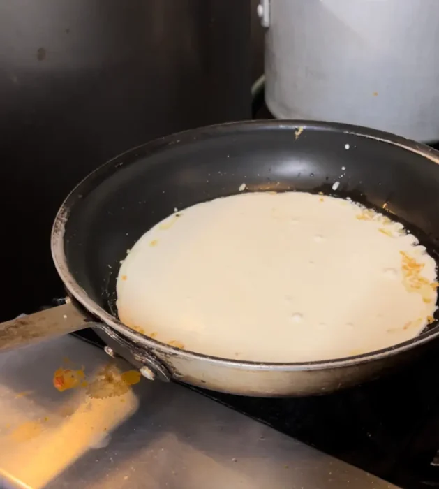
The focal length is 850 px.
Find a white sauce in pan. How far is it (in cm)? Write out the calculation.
Position in the image: (279, 279)
Edges: (120, 279), (435, 279)
Apparent size = 435 - 120 = 315 px
Physical size ≈ 19.5 cm
Depth = focal length · physical size / apparent size = 850 · 19.5 / 315 = 52.6 cm
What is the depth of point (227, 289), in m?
0.522
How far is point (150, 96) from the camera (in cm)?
62.1
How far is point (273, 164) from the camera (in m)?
0.606
